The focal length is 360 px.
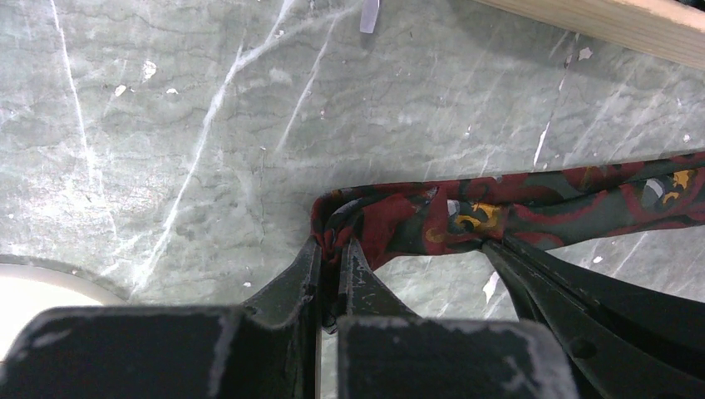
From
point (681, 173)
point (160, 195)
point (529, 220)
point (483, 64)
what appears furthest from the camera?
point (681, 173)

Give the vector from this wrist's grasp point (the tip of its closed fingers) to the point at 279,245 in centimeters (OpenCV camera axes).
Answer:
(-2.8, 0.4, 2.4)

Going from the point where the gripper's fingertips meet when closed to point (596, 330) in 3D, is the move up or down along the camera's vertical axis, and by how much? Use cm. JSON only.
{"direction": "down", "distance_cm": 3.0}

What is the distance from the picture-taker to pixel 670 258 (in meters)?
0.274

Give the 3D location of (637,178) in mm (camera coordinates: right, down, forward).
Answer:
(178, -15, 221)

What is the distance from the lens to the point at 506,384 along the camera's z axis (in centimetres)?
3.0

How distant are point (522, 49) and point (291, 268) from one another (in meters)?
0.154

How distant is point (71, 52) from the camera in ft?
0.404

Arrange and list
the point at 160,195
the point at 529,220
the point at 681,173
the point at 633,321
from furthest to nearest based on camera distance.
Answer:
the point at 681,173 → the point at 529,220 → the point at 160,195 → the point at 633,321

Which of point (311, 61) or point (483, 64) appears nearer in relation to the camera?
point (311, 61)

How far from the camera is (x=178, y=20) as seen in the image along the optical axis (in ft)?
0.423

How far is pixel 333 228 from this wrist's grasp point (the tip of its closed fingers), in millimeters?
11

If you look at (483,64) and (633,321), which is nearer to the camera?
(633,321)

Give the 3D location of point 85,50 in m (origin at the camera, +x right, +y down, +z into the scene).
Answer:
(-0.093, -0.053, 0.124)

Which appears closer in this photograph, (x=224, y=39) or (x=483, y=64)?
(x=224, y=39)

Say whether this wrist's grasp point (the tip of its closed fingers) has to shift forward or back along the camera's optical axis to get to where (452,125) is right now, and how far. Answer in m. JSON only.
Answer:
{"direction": "forward", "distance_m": 0.028}

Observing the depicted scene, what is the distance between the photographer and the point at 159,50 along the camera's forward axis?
13.1 centimetres

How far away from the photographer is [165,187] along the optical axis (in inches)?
5.83

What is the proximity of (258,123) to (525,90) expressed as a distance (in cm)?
13.3

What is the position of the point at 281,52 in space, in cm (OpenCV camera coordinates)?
(-2.8, -5.9, 14.3)

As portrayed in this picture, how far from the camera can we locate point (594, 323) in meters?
0.133

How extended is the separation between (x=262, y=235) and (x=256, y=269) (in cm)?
1.8

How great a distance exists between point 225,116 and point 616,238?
0.262 metres

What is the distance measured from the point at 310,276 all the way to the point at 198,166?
8.1 centimetres

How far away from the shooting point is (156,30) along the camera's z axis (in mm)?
128

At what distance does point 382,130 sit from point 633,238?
21.2 centimetres

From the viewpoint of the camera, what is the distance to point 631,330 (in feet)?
0.410
